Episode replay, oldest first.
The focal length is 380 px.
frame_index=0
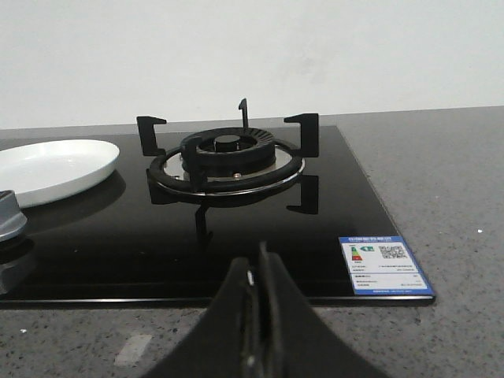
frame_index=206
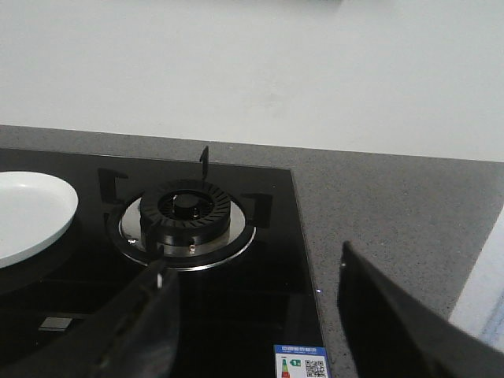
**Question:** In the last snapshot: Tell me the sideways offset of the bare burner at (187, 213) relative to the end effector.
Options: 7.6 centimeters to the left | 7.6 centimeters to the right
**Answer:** 7.6 centimeters to the left

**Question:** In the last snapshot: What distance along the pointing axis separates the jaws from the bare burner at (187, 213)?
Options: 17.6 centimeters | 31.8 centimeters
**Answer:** 31.8 centimeters

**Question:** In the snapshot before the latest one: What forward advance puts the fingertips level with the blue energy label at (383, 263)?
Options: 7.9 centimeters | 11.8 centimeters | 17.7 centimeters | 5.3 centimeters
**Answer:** 11.8 centimeters

